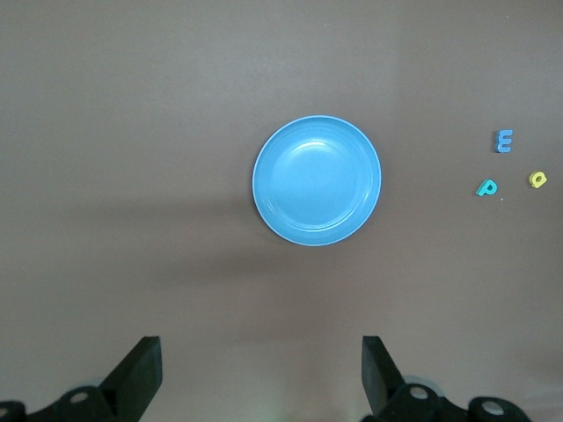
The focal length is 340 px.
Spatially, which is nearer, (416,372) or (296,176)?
(296,176)

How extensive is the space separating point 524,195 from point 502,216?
0.053 meters

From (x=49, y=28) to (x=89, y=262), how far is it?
323 millimetres

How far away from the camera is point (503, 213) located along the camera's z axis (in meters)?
0.600

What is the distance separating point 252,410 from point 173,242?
351 millimetres

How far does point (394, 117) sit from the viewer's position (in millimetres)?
530

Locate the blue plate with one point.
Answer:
(317, 179)

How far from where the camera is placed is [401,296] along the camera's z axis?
2.002 feet

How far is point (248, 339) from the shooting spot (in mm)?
586

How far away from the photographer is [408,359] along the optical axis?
0.647 metres

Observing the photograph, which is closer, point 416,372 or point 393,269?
point 393,269

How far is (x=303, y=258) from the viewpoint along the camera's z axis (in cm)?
56.4

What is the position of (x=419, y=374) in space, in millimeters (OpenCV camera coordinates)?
(263, 312, 659)

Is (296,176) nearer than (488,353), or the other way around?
(296,176)

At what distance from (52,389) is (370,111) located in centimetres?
68.4

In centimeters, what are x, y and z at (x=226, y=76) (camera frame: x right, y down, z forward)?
(-8.2, -19.5, 48.0)

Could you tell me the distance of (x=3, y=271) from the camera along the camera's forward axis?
0.500 meters

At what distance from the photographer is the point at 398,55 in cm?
50.8
